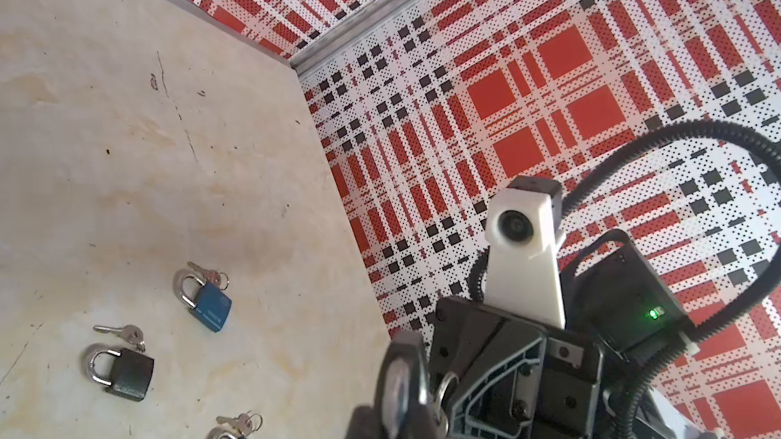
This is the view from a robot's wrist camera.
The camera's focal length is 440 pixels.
From this photo, how wide is the printed blue padlock at (207, 304)? Reply in plain English.
Answer: Just about 2.4 inches.
Which one is more distant from the lens: the small silver key at (129, 331) or the printed blue padlock at (207, 304)? Reply in plain English.
Answer: The printed blue padlock lies farther out.
Say how far the printed blue padlock at (207, 304) is from the small silver key at (129, 331). Reply in plain English.
Answer: About 3.1 inches apart.
